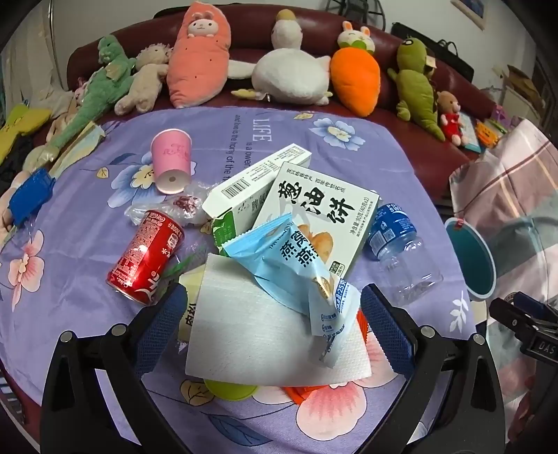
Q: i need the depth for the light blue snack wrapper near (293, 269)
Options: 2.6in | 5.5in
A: 5.5in
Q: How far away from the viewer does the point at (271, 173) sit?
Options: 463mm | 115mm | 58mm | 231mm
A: 231mm
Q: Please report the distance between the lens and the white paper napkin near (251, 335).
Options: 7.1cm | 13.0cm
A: 13.0cm
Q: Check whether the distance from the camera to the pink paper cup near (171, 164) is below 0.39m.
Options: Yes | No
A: Yes
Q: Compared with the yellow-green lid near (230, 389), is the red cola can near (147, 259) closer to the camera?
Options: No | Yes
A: No
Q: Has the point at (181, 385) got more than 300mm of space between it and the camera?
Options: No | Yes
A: No
